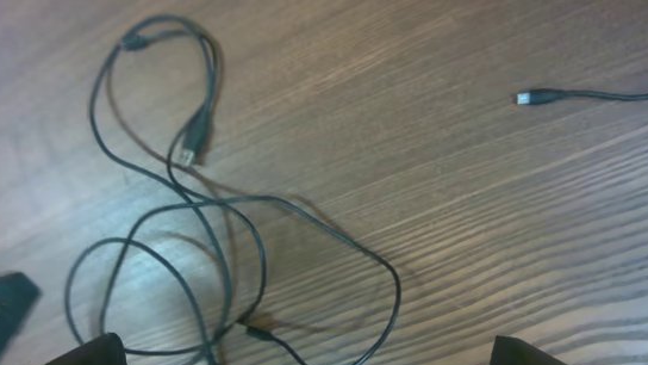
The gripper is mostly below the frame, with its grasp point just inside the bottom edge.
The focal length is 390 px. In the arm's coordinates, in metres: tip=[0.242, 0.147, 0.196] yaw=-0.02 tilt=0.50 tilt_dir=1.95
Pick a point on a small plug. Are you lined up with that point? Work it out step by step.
Small plug: pixel (540, 96)
Spot straight below the gripper: (368, 266)
Gap right in the image ≈ 0.121 m
Gap up in the image ≈ 0.125 m
Image right, in the arm's axes = (cos(yaw), sin(yaw)) = (cos(-0.02), sin(-0.02)) = (1.000, -0.020)
Image up, in the arm's axes = (-sin(yaw), cos(yaw)) = (0.020, 1.000)
Move = gap right * image right + gap up * image up = 0.121 * (1.000, -0.020) + 0.125 * (0.020, 1.000) = (0.123, 0.123) m
Target = tip + move = (0.242, 0.147) + (0.123, 0.123) = (0.365, 0.270) m
Length of the move = sqrt(0.123^2 + 0.123^2) = 0.174 m
Lined up (within 0.02 m)? 0.174 >= 0.02, so no
